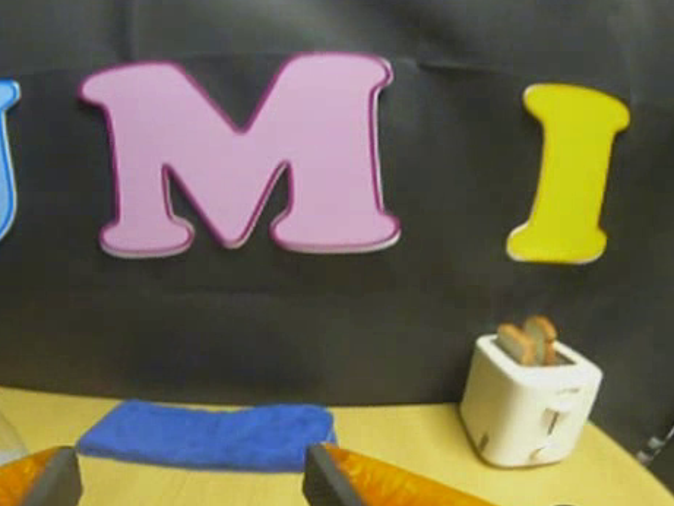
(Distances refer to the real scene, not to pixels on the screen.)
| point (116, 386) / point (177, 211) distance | 31 centimeters. |
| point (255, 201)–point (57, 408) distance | 48 centimeters. |
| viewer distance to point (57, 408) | 55 centimeters. |
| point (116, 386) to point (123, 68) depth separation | 11 centimeters. |
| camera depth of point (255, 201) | 51 centimeters. |
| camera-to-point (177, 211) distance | 50 centimeters. |
